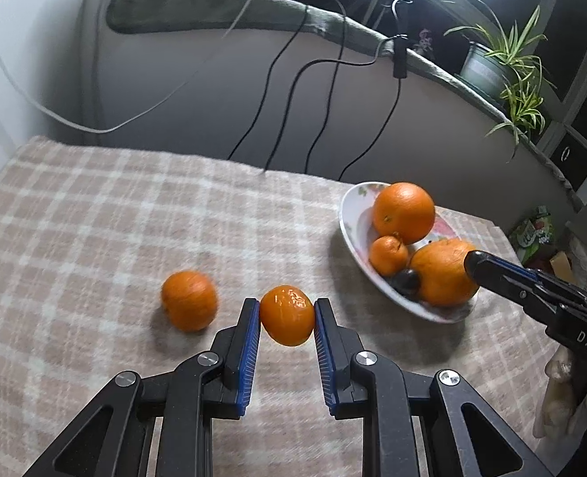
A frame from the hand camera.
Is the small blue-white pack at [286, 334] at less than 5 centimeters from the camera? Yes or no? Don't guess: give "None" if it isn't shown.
None

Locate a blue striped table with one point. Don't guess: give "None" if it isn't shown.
None

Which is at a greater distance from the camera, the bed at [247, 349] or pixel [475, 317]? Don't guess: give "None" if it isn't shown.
None

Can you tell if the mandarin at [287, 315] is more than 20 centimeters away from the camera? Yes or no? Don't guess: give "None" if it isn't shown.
no

